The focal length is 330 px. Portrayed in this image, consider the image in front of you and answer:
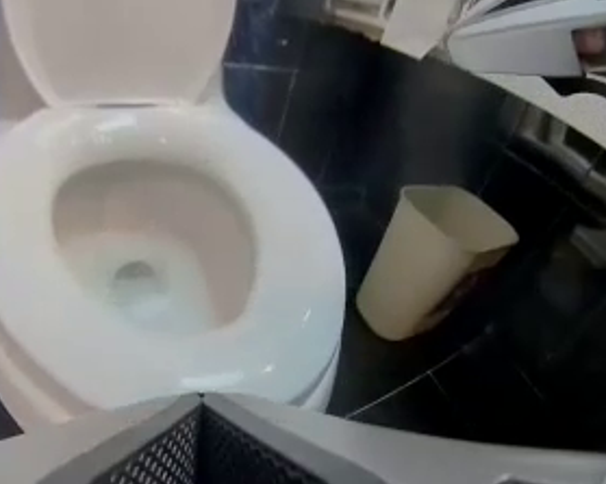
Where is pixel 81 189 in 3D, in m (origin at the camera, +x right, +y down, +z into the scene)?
(-0.287, -0.070, 0.362)

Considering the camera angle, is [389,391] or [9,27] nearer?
[9,27]

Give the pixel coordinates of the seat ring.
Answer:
(294, 233)

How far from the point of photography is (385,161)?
100.9cm

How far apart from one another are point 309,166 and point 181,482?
1093mm

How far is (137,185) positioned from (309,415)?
1.413 ft

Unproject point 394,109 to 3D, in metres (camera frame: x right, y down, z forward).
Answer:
(0.272, -0.370, 0.928)

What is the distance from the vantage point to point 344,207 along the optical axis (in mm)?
1169

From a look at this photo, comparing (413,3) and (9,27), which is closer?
(9,27)

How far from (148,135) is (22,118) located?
0.673 ft

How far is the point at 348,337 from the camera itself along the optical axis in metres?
0.798

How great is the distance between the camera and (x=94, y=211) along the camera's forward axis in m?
0.401

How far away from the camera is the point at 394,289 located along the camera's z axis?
74.9 cm

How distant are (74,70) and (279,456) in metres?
0.524

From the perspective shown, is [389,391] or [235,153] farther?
[389,391]

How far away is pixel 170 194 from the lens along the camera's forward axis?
1.472 feet

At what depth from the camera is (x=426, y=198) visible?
779 millimetres

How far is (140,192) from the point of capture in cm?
43.4
